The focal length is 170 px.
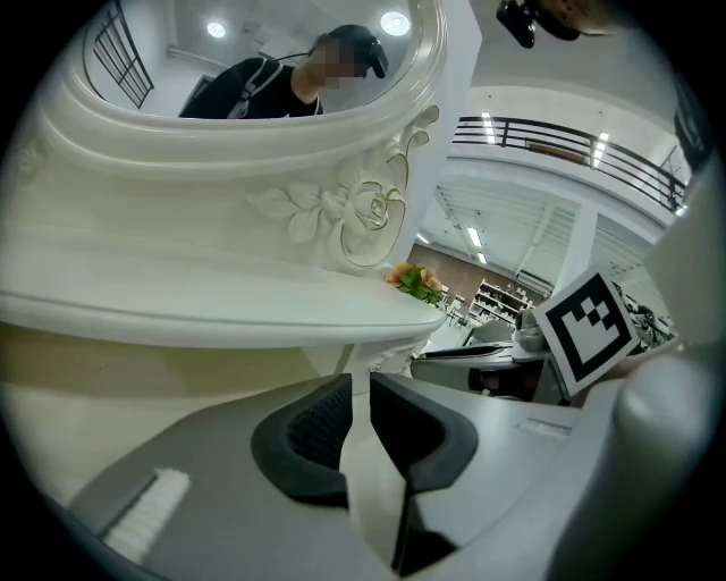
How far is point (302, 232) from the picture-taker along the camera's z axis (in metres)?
0.17

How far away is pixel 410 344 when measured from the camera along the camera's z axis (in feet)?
0.56

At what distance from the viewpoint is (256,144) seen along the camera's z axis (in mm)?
98

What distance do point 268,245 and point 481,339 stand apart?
186.5cm

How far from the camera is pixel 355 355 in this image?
0.454 ft

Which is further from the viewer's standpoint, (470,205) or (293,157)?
(470,205)

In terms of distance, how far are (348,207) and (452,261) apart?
15.060ft

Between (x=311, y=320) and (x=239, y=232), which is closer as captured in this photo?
(x=311, y=320)

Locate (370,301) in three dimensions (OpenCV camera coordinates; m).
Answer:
(0.007, 0.011, 0.164)

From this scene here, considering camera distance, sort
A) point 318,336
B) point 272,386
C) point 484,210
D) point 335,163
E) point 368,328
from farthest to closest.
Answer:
point 484,210 → point 335,163 → point 272,386 → point 368,328 → point 318,336

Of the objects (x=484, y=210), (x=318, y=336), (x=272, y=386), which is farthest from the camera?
(x=484, y=210)

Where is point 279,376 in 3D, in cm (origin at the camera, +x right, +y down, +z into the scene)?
(-7.9, 8.2, 14.3)

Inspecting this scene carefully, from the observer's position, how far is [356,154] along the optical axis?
0.17 meters

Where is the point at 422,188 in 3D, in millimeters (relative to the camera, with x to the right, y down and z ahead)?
(131, -222, 333)

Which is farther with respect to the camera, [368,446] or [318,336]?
[368,446]

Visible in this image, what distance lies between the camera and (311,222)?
0.18 m

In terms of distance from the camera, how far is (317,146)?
129 millimetres

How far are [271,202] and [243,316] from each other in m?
0.12

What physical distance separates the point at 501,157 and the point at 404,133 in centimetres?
240.1

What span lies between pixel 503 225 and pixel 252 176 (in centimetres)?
371.2

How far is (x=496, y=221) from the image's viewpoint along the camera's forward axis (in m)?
2.54

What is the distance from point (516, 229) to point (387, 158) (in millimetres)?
3559

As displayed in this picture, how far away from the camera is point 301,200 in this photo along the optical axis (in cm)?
15.8
